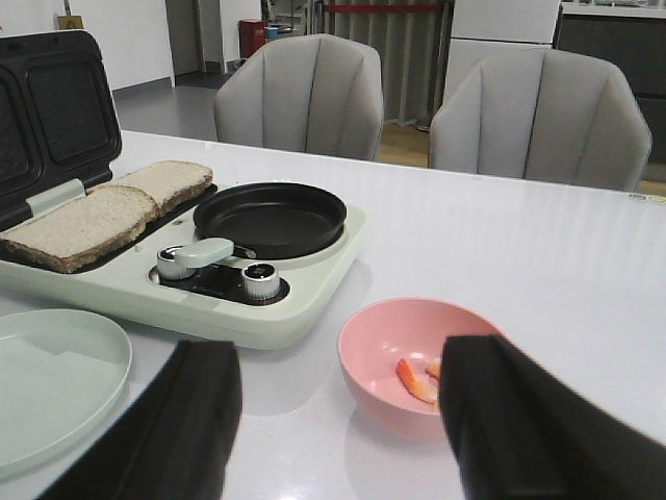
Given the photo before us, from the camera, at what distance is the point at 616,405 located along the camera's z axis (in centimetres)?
41.0

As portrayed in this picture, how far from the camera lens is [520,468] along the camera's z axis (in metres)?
0.069

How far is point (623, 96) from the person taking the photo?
1113mm

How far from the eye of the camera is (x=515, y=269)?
60.4cm

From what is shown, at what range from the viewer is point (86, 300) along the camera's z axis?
17.76 inches

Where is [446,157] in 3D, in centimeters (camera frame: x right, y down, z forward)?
(27.7, -19.0, 121.5)

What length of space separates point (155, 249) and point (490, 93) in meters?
0.975

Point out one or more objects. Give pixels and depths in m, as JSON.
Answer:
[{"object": "orange shrimp", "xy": [415, 381], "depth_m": 0.403}, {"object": "pink bowl", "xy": [363, 344], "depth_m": 0.407}]

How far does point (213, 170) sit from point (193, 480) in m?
0.852

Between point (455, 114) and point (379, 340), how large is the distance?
0.904 meters

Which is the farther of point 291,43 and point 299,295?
point 291,43

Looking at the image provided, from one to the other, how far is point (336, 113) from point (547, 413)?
132.5 centimetres

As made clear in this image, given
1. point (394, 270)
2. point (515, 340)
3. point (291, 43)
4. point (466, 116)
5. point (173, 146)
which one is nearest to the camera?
point (515, 340)

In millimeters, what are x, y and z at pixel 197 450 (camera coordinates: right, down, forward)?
(-21, 33, 80)

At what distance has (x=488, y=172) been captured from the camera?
4.144 feet

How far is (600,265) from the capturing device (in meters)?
0.615

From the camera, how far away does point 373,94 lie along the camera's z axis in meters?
1.263

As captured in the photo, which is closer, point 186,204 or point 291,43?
point 186,204
